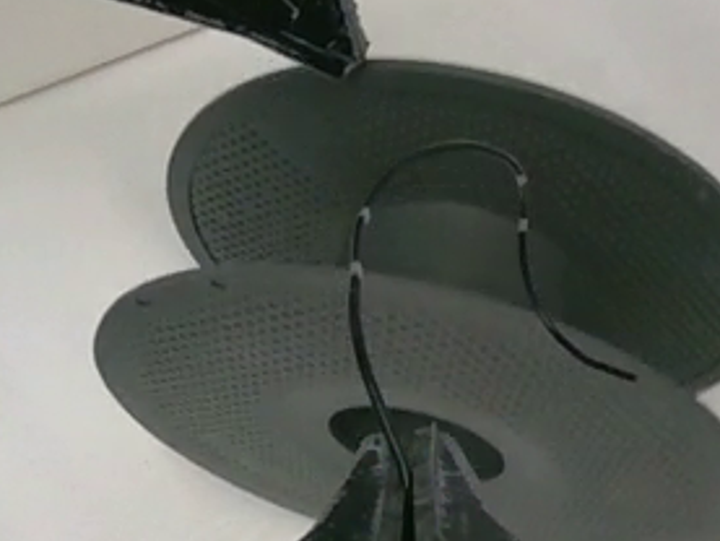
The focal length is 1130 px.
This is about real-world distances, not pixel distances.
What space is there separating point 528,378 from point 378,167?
0.082 metres

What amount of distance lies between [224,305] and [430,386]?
0.054m

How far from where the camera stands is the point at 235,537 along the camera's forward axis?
1.433 feet

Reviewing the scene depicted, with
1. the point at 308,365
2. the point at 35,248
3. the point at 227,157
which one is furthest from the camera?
the point at 35,248

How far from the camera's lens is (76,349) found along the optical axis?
1.609ft

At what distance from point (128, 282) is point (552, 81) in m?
0.219

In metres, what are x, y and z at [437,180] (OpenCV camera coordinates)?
(0.021, -0.025, 0.312)

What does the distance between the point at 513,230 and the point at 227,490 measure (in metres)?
0.193

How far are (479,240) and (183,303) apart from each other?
0.287 ft

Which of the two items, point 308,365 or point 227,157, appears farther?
point 227,157

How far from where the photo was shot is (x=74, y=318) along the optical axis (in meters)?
0.500

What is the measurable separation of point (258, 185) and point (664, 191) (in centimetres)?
11.9

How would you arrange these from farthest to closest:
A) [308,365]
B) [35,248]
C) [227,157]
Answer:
[35,248], [227,157], [308,365]

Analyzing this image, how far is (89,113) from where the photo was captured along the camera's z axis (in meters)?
0.561

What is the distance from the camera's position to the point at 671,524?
1.048 ft

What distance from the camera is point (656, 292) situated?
32.6cm

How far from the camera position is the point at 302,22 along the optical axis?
265 millimetres

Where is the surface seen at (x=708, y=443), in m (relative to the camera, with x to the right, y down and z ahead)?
(0.088, 0.044, 0.279)

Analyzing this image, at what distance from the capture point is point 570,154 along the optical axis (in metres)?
0.299

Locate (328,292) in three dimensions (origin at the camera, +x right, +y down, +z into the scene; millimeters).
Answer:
(-8, 5, 255)

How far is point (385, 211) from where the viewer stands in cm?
31.9

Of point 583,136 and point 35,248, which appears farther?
point 35,248
